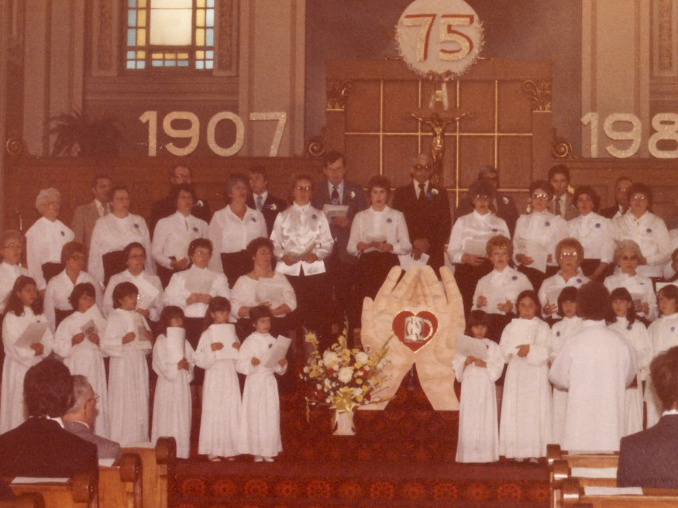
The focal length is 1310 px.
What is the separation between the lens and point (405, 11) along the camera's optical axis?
15900 mm

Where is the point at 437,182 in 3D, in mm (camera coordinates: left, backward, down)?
(-1048, -13908, -763)

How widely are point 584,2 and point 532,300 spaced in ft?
28.5

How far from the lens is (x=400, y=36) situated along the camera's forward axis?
15.7 meters

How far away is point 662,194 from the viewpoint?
15.6 m

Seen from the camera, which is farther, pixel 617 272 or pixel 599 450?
pixel 617 272

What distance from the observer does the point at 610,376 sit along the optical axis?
8882 millimetres

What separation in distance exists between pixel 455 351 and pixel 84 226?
3.99 meters

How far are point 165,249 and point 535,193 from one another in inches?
131

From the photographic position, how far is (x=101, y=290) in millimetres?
11727

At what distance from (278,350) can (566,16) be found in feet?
31.1

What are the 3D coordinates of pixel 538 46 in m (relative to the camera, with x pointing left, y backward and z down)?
(-2.74, -17.88, -2.85)

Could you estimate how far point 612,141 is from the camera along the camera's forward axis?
56.1ft

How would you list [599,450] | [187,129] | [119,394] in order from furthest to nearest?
[187,129] → [119,394] → [599,450]

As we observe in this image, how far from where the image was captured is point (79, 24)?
18093 mm

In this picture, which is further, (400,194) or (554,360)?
(400,194)

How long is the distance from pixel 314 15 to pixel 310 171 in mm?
3305

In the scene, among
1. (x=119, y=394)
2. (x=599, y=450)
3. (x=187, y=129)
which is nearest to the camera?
(x=599, y=450)

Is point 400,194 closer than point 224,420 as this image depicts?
No

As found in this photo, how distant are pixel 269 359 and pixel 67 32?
30.9ft

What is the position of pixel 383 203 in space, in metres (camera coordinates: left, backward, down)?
(-0.39, -11.52, -0.45)

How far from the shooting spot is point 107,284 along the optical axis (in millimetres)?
11757

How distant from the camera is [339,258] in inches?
461
